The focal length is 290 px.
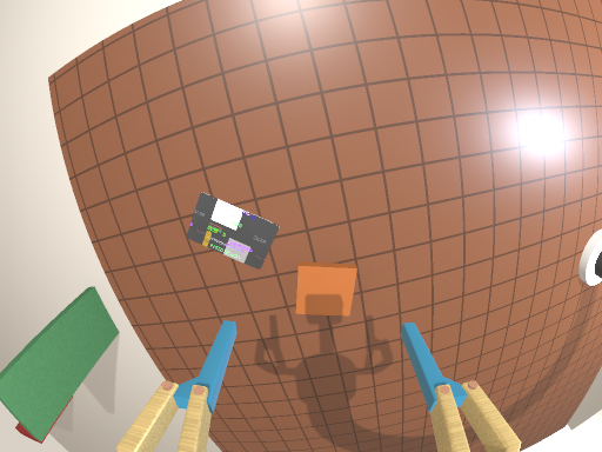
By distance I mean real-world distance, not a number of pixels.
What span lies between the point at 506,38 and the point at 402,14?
0.405ft

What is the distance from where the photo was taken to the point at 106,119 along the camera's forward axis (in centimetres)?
25.2

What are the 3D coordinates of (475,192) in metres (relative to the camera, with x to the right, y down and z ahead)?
(0.185, -0.036, 0.272)

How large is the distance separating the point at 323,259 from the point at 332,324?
8.5 centimetres

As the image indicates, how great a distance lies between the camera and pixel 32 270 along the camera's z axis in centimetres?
142.9

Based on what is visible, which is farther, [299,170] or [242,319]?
[242,319]

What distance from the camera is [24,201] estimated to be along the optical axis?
126.6 centimetres

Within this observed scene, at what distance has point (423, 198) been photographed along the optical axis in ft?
0.905

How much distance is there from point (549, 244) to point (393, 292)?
0.763 ft

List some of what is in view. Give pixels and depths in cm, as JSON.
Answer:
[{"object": "tile", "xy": [325, 288], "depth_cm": 30.0}, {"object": "card", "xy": [232, 231], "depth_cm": 29.0}]

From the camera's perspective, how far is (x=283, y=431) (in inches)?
16.05

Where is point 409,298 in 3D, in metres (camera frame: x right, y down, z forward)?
(0.125, 0.083, 0.314)

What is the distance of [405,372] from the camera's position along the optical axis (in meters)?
0.356

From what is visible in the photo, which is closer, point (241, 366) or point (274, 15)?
point (274, 15)

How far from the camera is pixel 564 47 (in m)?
0.206

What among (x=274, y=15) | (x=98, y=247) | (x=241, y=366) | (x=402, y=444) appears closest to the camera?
(x=274, y=15)

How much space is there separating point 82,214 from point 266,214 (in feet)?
0.758

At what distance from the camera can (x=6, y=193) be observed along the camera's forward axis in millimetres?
1248
